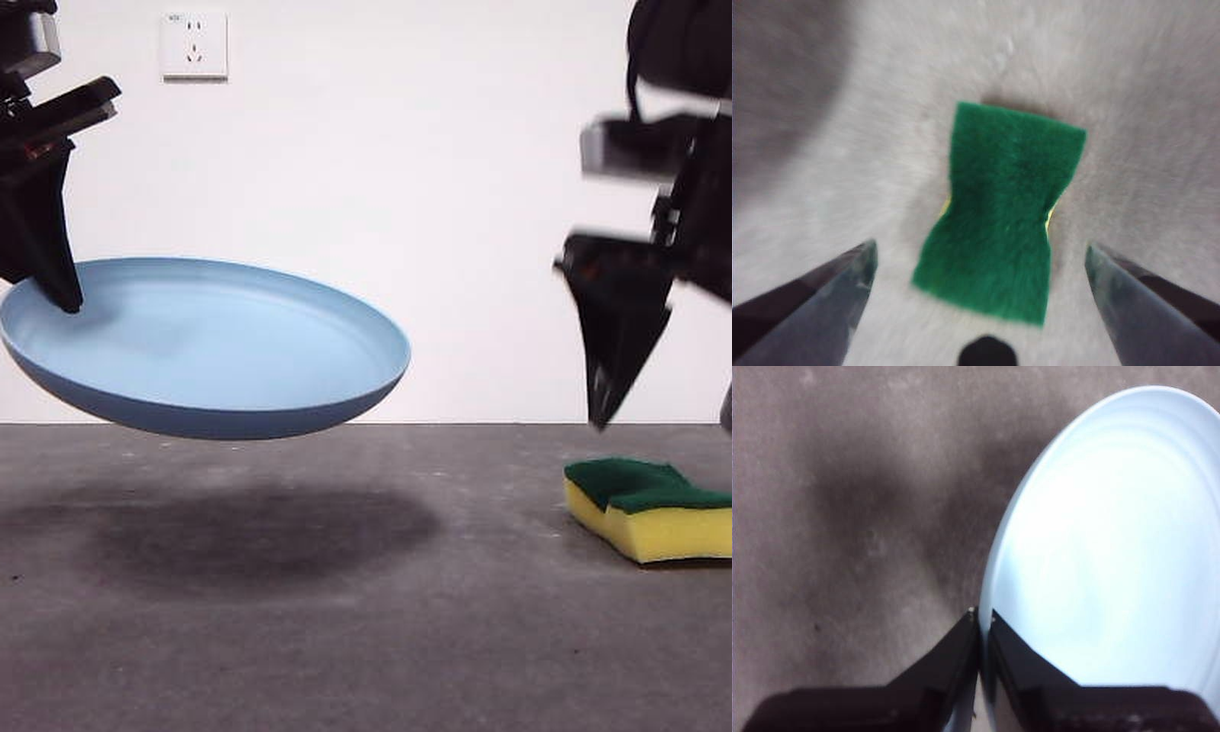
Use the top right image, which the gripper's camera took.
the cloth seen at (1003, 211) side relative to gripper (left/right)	right
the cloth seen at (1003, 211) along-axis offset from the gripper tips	36 mm
